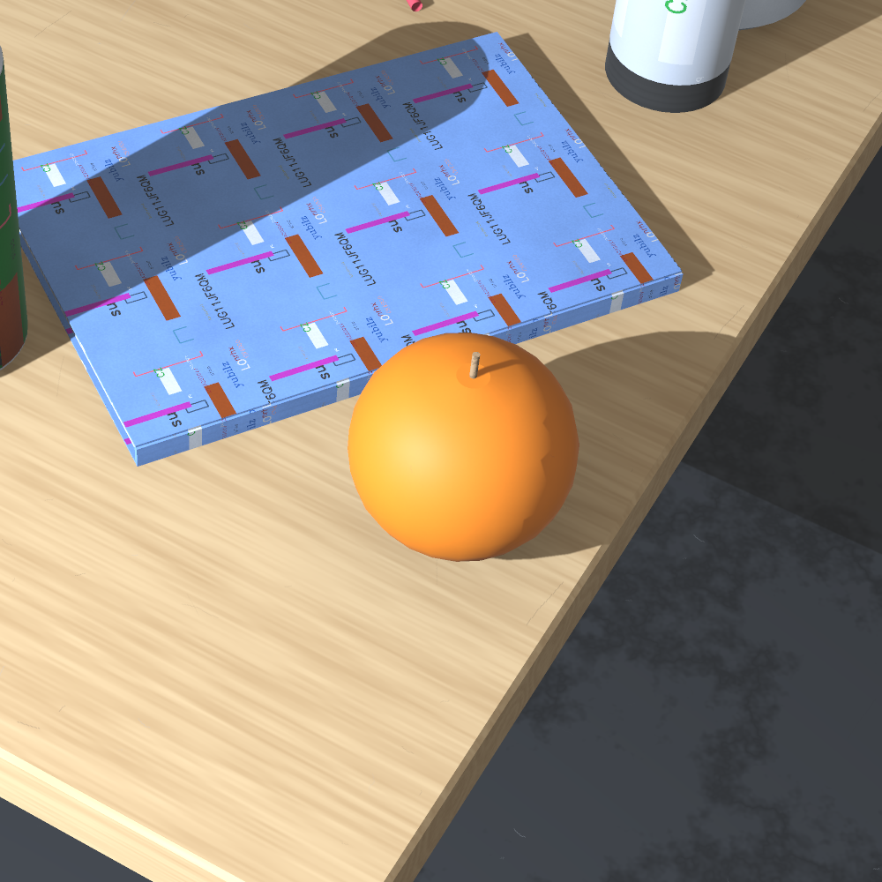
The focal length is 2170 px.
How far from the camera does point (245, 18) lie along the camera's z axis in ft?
3.017

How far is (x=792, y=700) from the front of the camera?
1.669 m

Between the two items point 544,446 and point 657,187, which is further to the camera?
point 657,187

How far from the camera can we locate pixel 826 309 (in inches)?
76.57

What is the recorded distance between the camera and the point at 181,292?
0.800 meters

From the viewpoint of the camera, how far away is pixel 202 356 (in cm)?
78.0

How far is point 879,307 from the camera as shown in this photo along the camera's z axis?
1.952 metres

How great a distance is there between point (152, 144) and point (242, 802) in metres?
0.292

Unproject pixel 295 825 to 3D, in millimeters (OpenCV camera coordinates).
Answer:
(-45, 119, 672)

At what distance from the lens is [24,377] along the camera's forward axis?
0.781 metres

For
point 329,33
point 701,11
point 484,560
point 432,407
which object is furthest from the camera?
point 329,33

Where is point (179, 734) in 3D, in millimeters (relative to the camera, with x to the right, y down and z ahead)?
(-83, 93, 690)

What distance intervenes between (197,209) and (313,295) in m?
0.062

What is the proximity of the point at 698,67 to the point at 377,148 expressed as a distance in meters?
0.138

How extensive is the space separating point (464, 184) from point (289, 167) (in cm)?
6.9

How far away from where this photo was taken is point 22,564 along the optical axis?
2.387 ft

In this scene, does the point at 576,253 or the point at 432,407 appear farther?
the point at 576,253
